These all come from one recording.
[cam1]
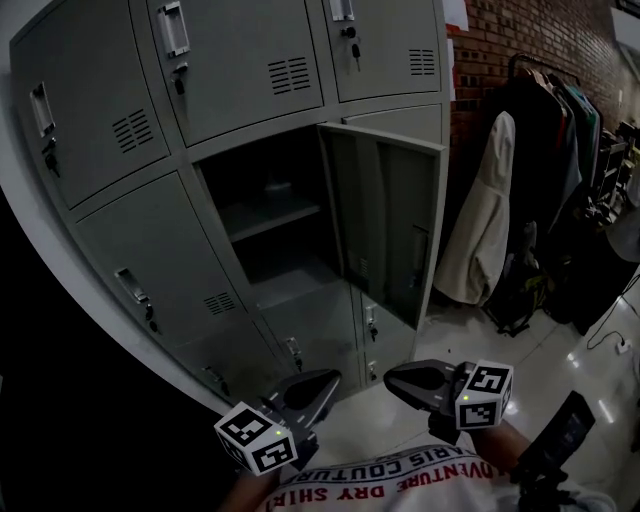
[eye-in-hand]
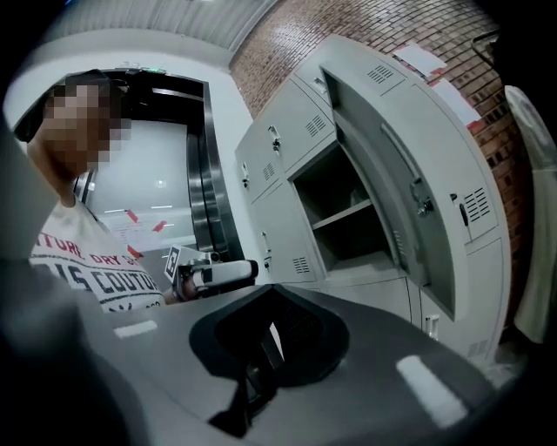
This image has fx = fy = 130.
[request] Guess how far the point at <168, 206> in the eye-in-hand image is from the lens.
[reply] 67.4 centimeters
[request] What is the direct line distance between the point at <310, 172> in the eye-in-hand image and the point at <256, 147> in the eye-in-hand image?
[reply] 36.1 centimeters
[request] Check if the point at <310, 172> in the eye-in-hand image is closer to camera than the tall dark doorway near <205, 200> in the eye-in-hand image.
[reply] yes
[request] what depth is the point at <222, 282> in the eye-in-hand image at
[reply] 16.5 centimeters
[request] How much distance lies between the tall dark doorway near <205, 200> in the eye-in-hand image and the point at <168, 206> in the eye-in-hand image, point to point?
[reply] 24.2 centimeters
